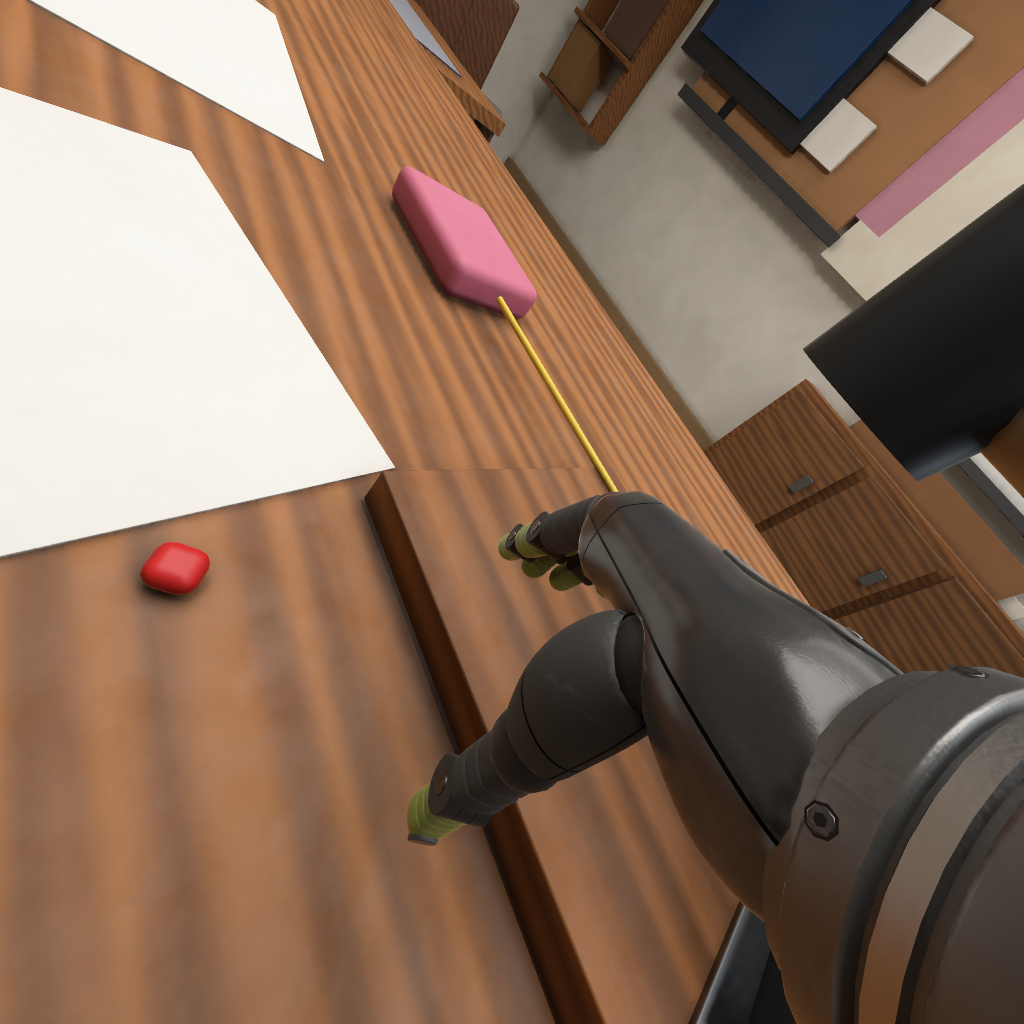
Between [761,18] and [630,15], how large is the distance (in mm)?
1162

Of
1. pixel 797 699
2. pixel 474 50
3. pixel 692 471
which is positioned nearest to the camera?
pixel 797 699

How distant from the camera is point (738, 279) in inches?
133.86

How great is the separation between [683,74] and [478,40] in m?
1.734

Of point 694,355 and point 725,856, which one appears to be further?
point 694,355

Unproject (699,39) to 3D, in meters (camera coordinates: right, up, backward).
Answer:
(1.446, 3.644, -3.298)

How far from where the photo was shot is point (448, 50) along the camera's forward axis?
223.5 centimetres

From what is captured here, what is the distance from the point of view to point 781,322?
10.583 feet

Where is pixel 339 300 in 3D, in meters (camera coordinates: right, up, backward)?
(-0.192, 0.235, -0.475)

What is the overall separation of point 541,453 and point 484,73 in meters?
4.247

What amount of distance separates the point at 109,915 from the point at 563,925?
0.694ft

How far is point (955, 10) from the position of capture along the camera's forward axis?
2.429 meters

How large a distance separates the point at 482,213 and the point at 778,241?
3.521 metres

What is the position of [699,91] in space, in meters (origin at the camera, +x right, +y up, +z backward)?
(1.479, 3.317, -3.373)

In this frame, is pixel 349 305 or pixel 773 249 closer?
pixel 349 305

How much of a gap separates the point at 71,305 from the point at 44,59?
33.4cm

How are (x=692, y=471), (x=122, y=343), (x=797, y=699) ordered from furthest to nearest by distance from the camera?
(x=692, y=471), (x=122, y=343), (x=797, y=699)

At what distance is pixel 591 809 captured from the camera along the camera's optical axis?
28.2 centimetres

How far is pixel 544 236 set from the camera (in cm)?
117.5

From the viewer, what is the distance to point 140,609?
0.229m

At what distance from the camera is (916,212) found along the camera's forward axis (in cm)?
260.9

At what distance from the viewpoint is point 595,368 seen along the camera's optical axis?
0.859m

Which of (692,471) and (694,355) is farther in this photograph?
(694,355)
